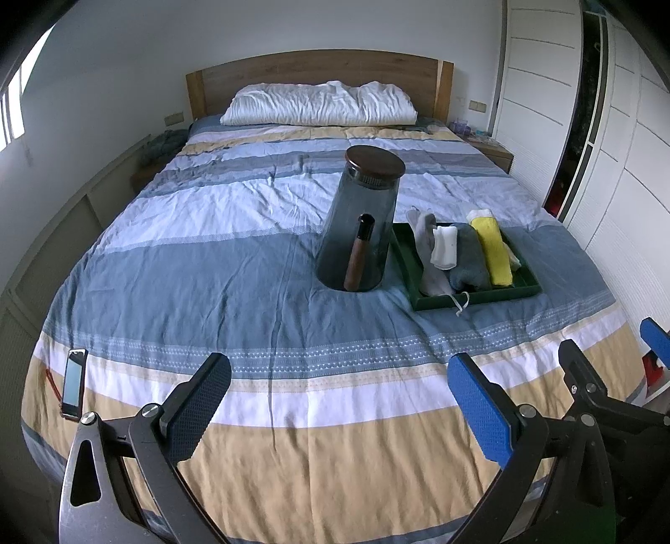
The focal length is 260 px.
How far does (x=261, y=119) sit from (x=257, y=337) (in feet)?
4.68

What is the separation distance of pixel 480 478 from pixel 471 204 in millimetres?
714

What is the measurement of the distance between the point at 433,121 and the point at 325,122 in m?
0.89

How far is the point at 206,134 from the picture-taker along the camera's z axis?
1.21 metres

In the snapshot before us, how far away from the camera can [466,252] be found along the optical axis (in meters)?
0.43

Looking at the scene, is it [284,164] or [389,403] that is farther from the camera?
[284,164]

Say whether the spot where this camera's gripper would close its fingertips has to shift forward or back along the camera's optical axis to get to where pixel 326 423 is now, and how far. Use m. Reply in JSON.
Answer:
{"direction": "forward", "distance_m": 0.161}

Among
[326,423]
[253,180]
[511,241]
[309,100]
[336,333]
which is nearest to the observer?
[326,423]

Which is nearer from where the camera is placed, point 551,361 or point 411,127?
point 551,361

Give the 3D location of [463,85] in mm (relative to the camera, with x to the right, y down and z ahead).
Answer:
(1093, -1735, 1555)

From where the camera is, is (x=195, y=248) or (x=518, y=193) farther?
(x=518, y=193)

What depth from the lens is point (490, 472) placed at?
9.06 inches

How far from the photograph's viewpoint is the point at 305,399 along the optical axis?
12.40 inches

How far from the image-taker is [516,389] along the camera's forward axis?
12.06 inches

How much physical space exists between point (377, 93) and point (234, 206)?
4.087ft

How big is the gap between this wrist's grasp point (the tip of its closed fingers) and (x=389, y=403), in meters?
0.23

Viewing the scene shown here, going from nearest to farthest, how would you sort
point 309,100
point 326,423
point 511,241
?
1. point 326,423
2. point 511,241
3. point 309,100

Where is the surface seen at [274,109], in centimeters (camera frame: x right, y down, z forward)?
(-38.3, -104.6, 124.6)

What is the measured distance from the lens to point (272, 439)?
273 millimetres

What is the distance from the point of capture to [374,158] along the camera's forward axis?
305 mm

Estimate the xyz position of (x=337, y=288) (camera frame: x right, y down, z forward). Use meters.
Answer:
(-0.002, 0.007, 0.448)

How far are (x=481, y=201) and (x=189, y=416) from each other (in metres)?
0.89

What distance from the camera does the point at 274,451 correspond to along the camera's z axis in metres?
0.26

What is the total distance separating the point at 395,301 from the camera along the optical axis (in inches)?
17.06

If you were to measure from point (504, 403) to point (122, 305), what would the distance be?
63.7 cm

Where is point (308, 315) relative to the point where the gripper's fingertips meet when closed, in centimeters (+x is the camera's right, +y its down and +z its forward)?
(-4.9, 1.7, 28.9)

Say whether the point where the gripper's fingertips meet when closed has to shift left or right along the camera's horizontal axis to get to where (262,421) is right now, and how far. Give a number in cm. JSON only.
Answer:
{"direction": "left", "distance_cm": 9.7}
